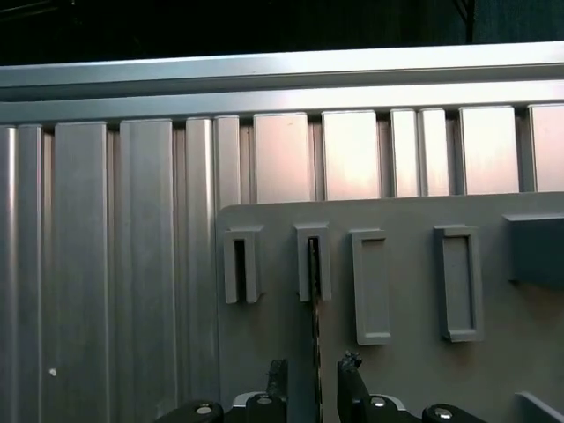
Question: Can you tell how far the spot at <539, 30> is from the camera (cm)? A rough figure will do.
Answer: Roughly 103 cm from the viewpoint.

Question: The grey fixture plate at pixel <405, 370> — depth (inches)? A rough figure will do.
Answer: 7 in, roughly.

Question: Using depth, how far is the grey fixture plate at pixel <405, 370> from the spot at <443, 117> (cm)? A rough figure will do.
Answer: Around 14 cm.

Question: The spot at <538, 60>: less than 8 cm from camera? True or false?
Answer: False.

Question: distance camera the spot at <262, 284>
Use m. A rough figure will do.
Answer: Maybe 0.19 m.

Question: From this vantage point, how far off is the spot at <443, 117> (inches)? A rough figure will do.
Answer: 8 in from the camera.

